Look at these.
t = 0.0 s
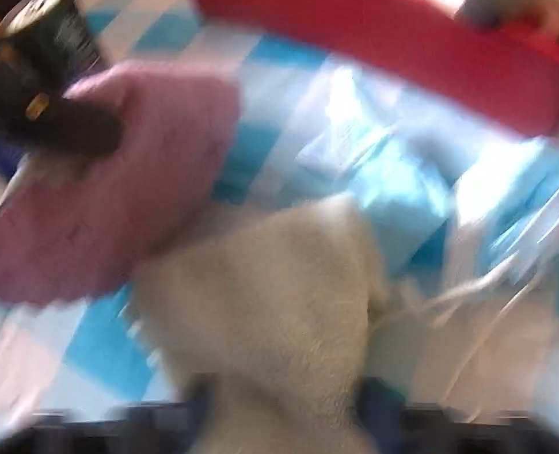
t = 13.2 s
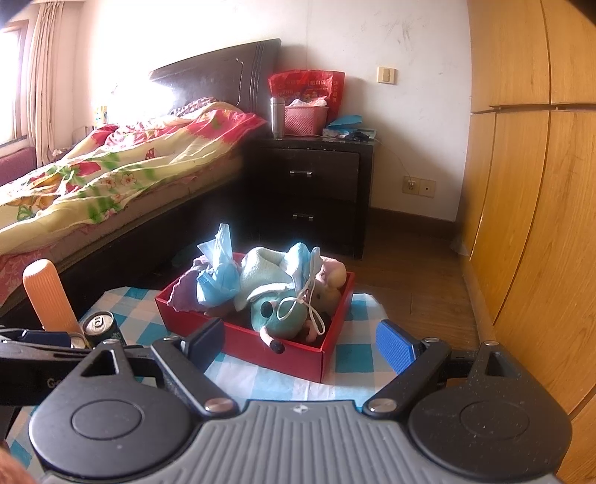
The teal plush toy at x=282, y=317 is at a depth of 0.334 m.
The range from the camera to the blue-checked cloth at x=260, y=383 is 0.347 m.
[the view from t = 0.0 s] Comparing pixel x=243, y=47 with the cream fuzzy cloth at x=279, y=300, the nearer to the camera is the cream fuzzy cloth at x=279, y=300.
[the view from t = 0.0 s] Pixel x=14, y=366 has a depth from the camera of 0.198 m.
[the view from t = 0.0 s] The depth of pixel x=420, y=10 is 0.191 m.
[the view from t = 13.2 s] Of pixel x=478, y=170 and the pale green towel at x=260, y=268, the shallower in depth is the pale green towel at x=260, y=268.
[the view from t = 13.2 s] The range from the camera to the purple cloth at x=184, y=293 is 0.362 m.
